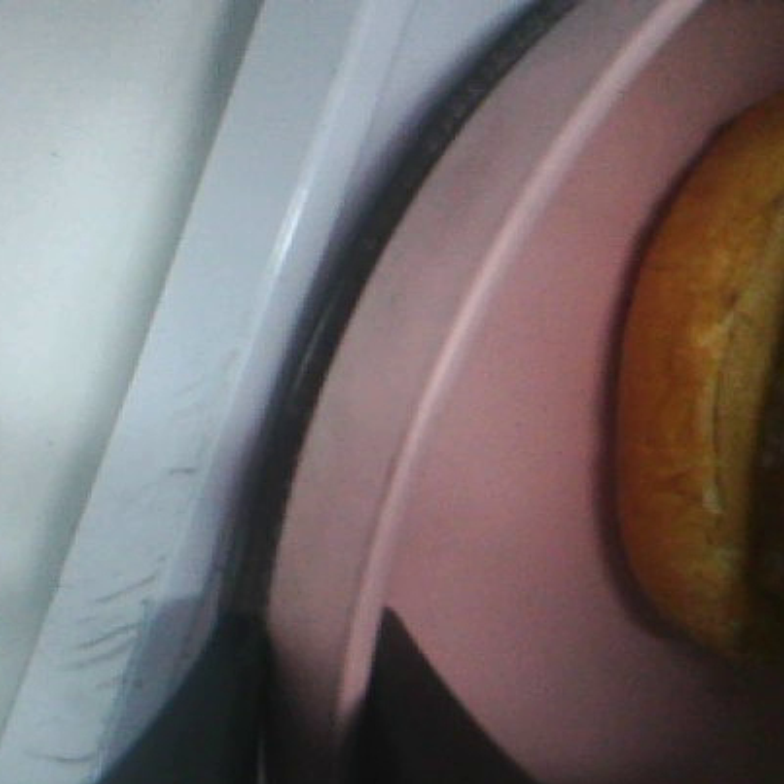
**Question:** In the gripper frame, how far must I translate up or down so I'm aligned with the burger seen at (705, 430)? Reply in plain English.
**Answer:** In tool coordinates, the vertical delta from the gripper's pointing axis to the burger seen at (705, 430) is 20 millimeters up.

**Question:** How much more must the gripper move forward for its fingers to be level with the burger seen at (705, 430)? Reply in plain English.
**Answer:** The gripper's remaining advance to be level with the burger seen at (705, 430) is 33 millimeters.

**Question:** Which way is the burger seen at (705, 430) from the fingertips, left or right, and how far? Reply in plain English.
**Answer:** The TCP must translate sideways to align with the burger seen at (705, 430), by 61 millimeters right.

